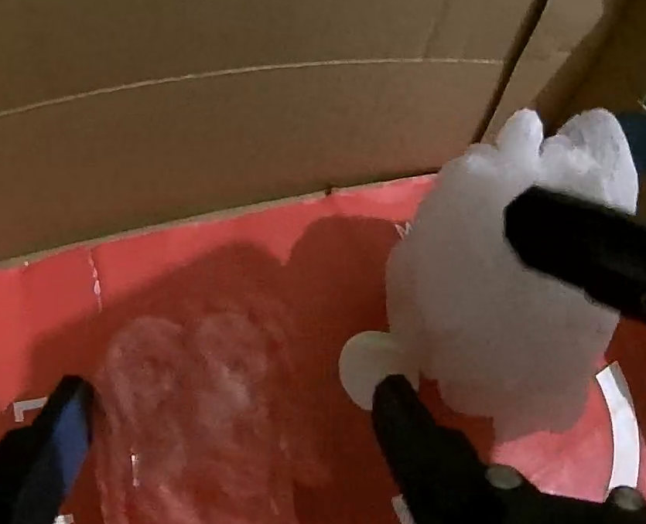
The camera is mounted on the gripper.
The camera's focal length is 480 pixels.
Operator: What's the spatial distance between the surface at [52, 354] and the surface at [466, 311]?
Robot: About 0.130 m.
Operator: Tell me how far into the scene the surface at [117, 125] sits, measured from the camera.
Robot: Its depth is about 0.124 m.
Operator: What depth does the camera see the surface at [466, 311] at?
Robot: Depth: 0.125 m.
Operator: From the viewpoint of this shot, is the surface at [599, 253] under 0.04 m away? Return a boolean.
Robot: False
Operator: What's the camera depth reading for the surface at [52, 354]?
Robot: About 0.137 m.
